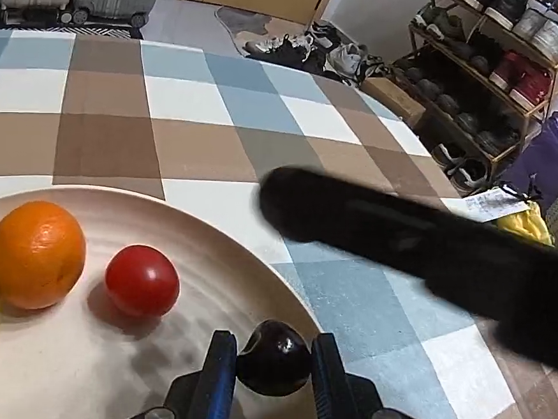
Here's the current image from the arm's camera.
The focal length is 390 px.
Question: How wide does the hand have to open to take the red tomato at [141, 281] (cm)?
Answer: 3.1 cm

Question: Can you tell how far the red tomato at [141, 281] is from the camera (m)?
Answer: 0.144 m

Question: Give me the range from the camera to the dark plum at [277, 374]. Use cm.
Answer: 12.1 cm

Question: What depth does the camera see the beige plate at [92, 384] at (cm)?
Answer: 13.3 cm

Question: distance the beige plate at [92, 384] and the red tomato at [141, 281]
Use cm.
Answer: 4.6 cm

